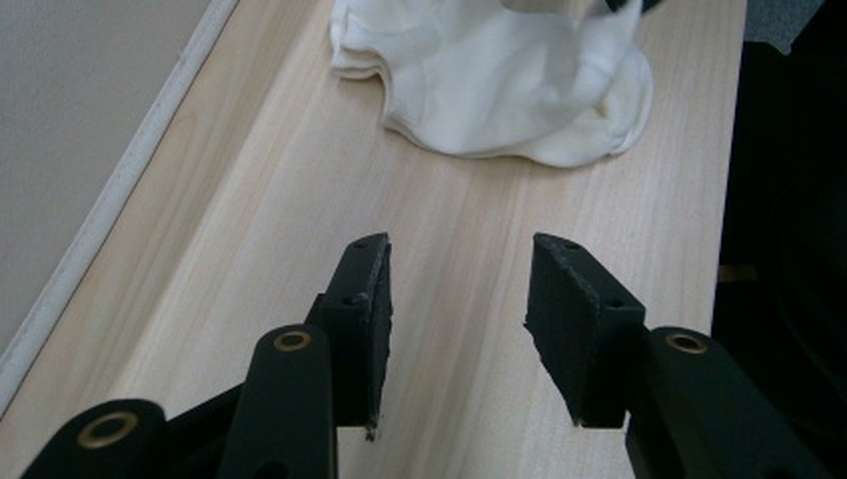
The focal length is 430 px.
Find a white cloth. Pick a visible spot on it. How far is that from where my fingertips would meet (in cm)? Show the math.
Where the fingertips would meet: at (462, 264), depth: about 11.2 cm
White cloth: at (510, 82), depth: about 20.0 cm
Forward = object depth - fingertip depth = 20.0 - 11.2 = 8.8 cm
Right of the fingertips: about 3.1 cm
Down from the fingertips: about -7.9 cm
Total distance = sqrt(forward^2 + right^2 + down^2) = sqrt(8.8^2 + 3.1^2 + (-7.9)^2) = 12.2 cm
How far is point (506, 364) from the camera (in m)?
0.162
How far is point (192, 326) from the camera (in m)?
0.169
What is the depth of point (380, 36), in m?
0.210
